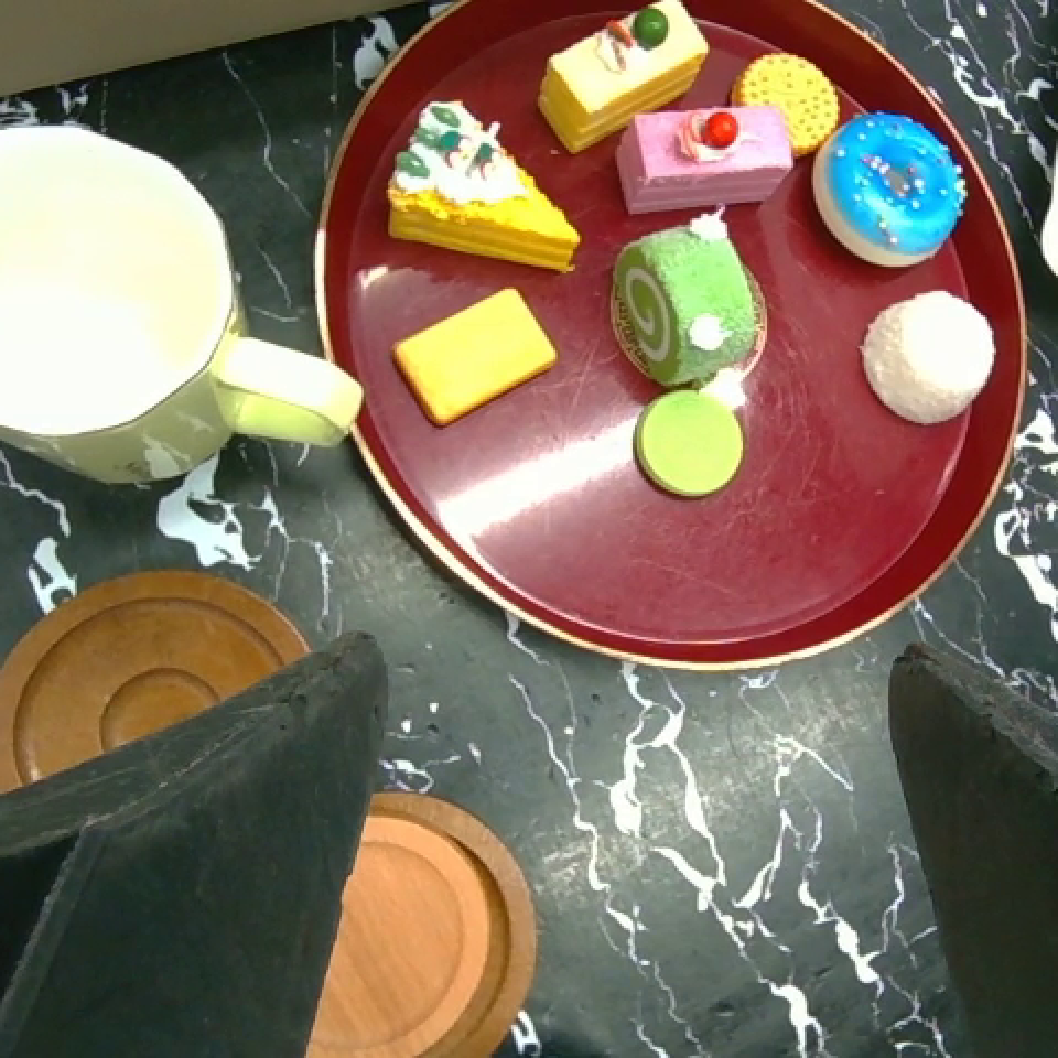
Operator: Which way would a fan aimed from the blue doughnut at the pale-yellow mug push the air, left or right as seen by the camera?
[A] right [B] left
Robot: B
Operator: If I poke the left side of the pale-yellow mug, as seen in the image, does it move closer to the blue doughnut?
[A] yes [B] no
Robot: A
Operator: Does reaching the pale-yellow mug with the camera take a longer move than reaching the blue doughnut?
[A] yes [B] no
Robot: B
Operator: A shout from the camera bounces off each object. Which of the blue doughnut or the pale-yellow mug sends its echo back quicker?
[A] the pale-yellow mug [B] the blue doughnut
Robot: A
